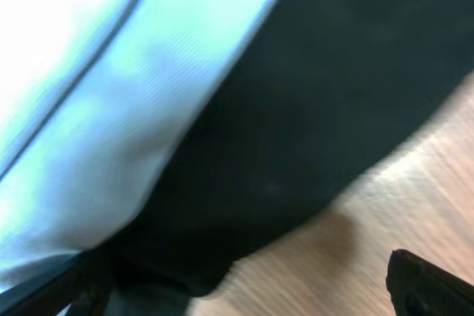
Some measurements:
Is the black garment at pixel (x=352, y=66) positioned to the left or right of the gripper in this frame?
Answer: In the photo, the black garment at pixel (x=352, y=66) is found to the right of the gripper.
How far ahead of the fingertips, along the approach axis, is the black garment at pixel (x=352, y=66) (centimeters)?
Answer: The remaining forward travel before the fingers are even with the black garment at pixel (x=352, y=66) is 2.6 centimetres.
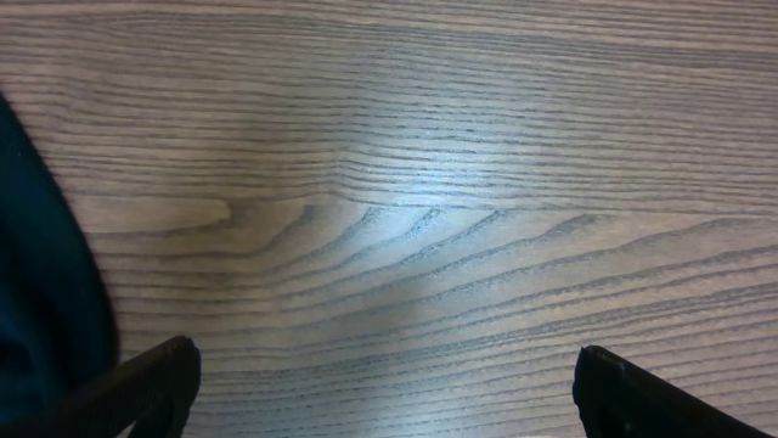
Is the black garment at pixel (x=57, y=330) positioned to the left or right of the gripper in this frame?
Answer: In the photo, the black garment at pixel (x=57, y=330) is found to the left of the gripper.
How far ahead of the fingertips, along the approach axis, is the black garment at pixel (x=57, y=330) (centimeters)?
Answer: The remaining forward travel before the fingers are even with the black garment at pixel (x=57, y=330) is 5.3 centimetres.
